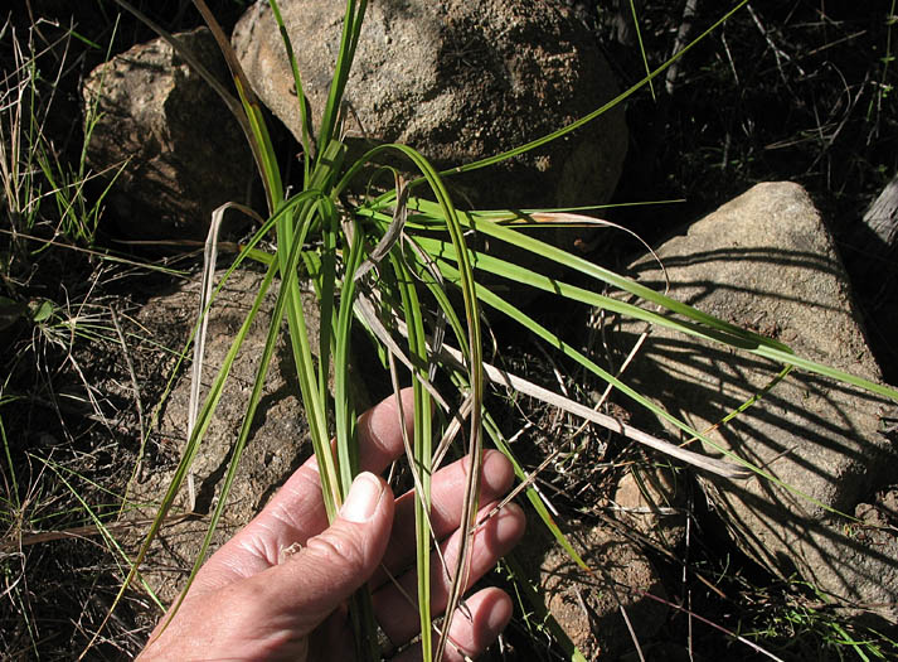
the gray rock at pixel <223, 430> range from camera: 44.5cm.
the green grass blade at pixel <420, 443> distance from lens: 39.3cm.
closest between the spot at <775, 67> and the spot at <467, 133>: The spot at <467, 133>.
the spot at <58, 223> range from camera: 49.2cm.
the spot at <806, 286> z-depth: 48.7cm.
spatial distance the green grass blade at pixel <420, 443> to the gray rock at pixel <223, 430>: 10.7cm.
